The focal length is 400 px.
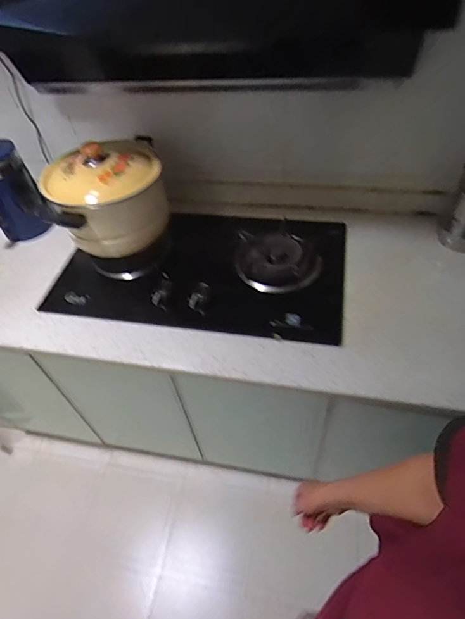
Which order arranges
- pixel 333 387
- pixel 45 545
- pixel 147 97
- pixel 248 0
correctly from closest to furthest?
pixel 333 387, pixel 248 0, pixel 147 97, pixel 45 545

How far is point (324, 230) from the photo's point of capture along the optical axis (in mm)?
1045

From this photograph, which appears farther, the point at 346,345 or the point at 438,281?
the point at 438,281

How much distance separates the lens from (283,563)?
1185 mm

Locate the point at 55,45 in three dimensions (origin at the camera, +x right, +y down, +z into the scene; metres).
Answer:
(-0.457, -0.683, 1.034)

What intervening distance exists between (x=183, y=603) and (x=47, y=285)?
3.310ft

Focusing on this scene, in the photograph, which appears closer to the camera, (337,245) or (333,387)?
(333,387)

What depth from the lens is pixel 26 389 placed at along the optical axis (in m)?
1.393

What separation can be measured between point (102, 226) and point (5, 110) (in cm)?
57.0

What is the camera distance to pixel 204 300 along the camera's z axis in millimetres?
900

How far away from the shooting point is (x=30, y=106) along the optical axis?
1.069m

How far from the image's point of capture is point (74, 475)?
1.478m

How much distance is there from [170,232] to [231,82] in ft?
1.370

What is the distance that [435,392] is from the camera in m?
0.766

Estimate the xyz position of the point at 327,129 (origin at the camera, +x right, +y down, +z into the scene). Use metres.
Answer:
(0.259, -0.489, 1.086)

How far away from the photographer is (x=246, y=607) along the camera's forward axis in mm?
1164

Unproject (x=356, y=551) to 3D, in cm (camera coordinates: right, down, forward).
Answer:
(34.1, 66.3, 109.7)

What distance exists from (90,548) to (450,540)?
4.571 ft

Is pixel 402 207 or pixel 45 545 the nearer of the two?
pixel 402 207

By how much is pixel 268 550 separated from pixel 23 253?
1.124m

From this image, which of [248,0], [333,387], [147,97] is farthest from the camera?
[147,97]

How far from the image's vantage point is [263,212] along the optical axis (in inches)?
46.81

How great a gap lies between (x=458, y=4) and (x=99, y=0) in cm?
55.0
